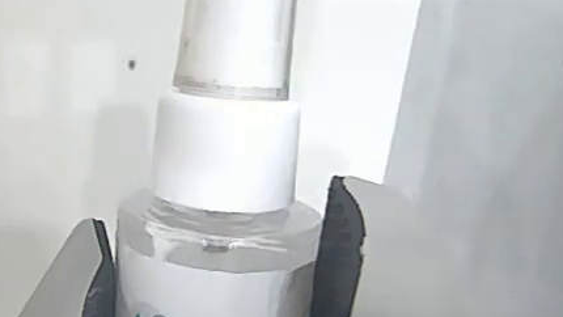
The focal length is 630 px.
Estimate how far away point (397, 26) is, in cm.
22.9
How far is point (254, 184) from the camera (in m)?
0.109
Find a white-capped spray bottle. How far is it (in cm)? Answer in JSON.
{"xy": [219, 242], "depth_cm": 10.7}
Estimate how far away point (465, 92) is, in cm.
81.6
